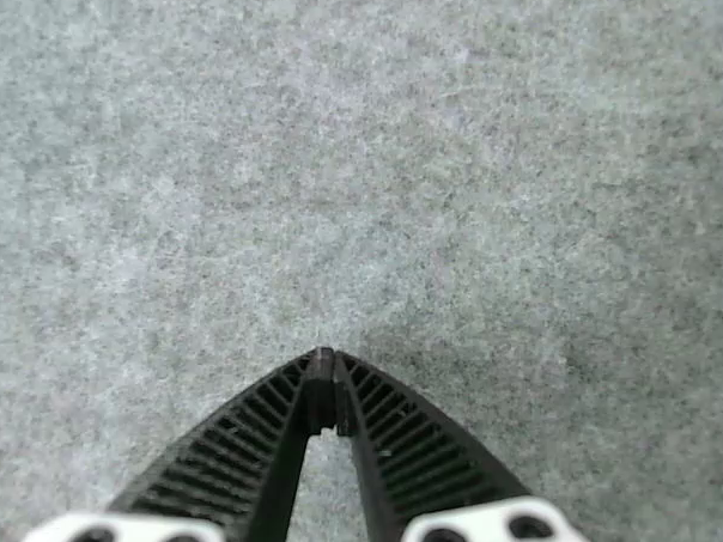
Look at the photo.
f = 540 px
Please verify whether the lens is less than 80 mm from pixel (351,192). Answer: no
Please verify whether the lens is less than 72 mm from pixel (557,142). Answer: no
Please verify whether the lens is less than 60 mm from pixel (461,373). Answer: no
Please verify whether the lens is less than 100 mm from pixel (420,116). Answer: no
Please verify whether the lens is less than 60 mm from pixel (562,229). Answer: no
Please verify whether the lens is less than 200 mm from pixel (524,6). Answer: yes
